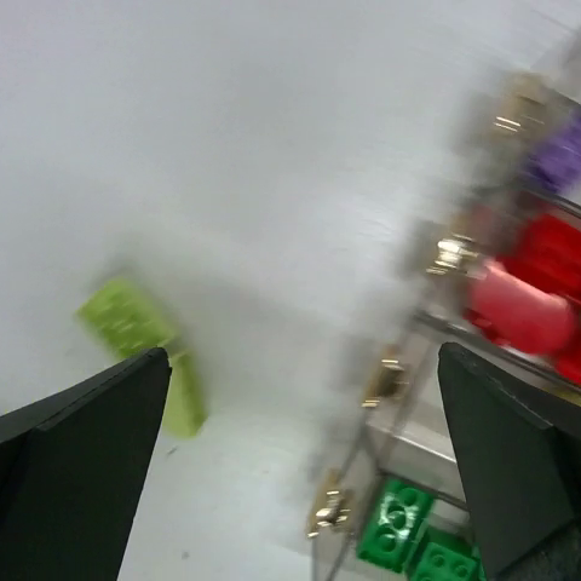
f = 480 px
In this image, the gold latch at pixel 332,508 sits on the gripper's right.
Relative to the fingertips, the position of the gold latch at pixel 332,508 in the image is lower.
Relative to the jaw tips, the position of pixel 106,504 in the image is lower.
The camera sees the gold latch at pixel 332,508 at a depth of 264 millimetres.
